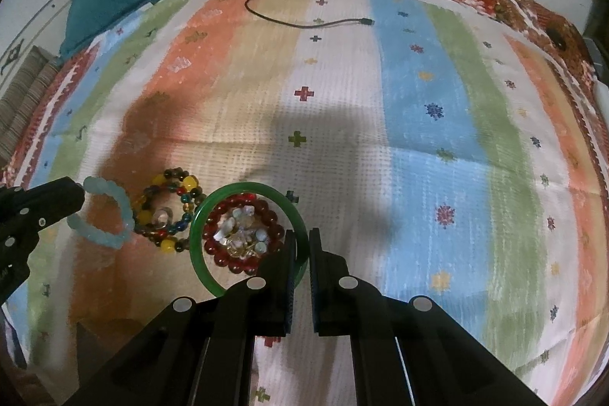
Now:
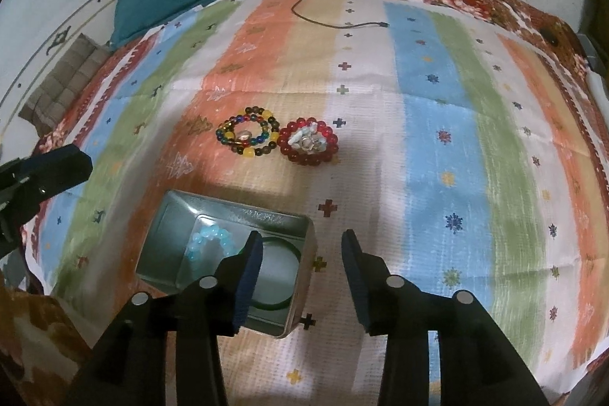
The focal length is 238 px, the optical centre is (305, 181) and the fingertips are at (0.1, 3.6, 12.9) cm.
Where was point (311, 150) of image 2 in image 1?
[245, 252]
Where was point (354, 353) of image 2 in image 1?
out of view
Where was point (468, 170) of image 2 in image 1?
[470, 264]
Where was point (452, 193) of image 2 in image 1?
[442, 302]
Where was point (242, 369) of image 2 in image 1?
out of view
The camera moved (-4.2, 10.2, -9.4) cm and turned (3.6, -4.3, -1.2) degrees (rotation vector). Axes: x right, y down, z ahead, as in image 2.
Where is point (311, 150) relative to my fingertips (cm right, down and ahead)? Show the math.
Match in image 1: (245, 252)
Lens distortion: small
Corrected for the turn = (245, 252) rotated by (-3.6, 4.3, 1.2) degrees = (261, 266)
Parallax in y = 266 - 150 = 116 px
Pixels from centre = 266 - 181 = 85 px
Depth = (focal length * move down - pixels from centre * move ahead) / parallax = (238 * 10.2 - 85 * (-9.4)) / 116 = (2427.6 - (-799)) / 116 = 3226.6 / 116 = 27.8 cm
Right of the camera = (x - centre x) * depth / focal length = (311 - 305) * 27.8 / 238 = 0.7 cm
Down from the camera = (y - centre y) * depth / focal length = (150 - 181) * 27.8 / 238 = -3.6 cm
Offset = (right, down, depth) - fingertips = (0.7, -3.6, 27.8) - (0.1, 3.6, 12.9) = (0.6, -7.2, 14.9) cm
Between the fingers? no
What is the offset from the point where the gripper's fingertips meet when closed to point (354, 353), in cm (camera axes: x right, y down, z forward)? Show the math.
Match in image 1: out of view, so can't triangulate
Depth by eye: about 16.7 cm
Right of the camera: about 4.3 cm
Down from the camera: about 15.3 cm
Offset = (right, down, depth) - fingertips = (4.3, 15.3, 16.7) - (0.1, 3.6, 12.9) = (4.2, 11.7, 3.8) cm
Between the fingers? no
